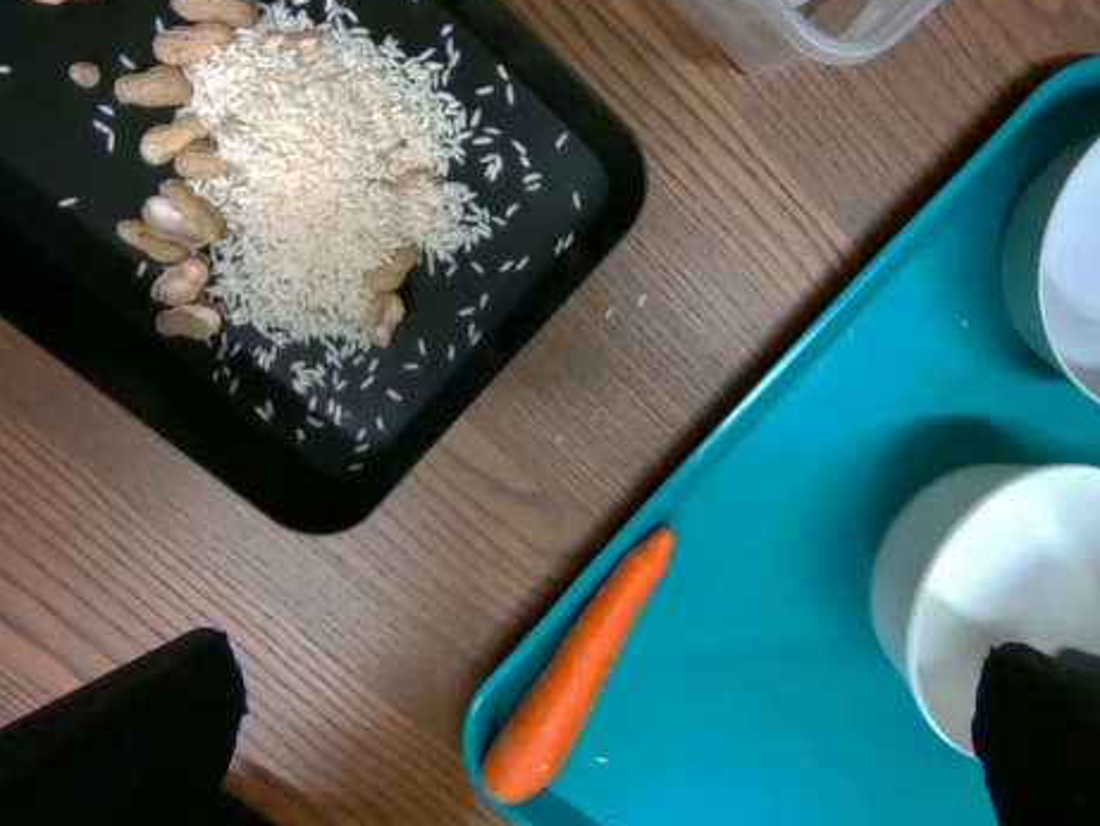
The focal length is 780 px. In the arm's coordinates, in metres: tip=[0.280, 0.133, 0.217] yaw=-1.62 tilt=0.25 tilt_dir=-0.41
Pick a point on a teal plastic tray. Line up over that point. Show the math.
Teal plastic tray: at (755, 726)
Where the gripper would land: (556, 358)
Gap right in the picture ≈ 0.092 m
Gap up in the picture ≈ -0.174 m
Picture right, in the arm's axes = (cos(yaw), sin(yaw)) = (cos(-1.62), sin(-1.62)) = (-0.049, -0.999)
Picture up, in the arm's axes = (-sin(yaw), cos(yaw)) = (0.999, -0.049)
Move = gap right × picture right + gap up × picture up = 0.092 × (-0.049, -0.999) + (-0.174) × (0.999, -0.049) = (-0.178, -0.083) m
Target = tip + move = (0.280, 0.133) + (-0.178, -0.083) = (0.102, 0.050) m
Distance to move = √((-0.178)² + (-0.083)²) = 0.196 m
Already lined up (within 0.02 m)? 0.196 ≥ 0.02, so no
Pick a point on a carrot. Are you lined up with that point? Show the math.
Carrot: at (530, 750)
Where the gripper would land: (556, 358)
Gap right in the picture ≈ -0.012 m
Gap up in the picture ≈ -0.160 m
Picture right, in the arm's axes = (cos(yaw), sin(yaw)) = (cos(-1.62), sin(-1.62)) = (-0.049, -0.999)
Picture up, in the arm's axes = (-sin(yaw), cos(yaw)) = (0.999, -0.049)
Move = gap right × picture right + gap up × picture up = -0.012 × (-0.049, -0.999) + (-0.160) × (0.999, -0.049) = (-0.159, 0.020) m
Target = tip + move = (0.280, 0.133) + (-0.159, 0.020) = (0.121, 0.153) m
Distance to move = √((-0.159)² + 0.020²) = 0.160 m
Lined up (within 0.02 m)? 0.160 ≥ 0.02, so no
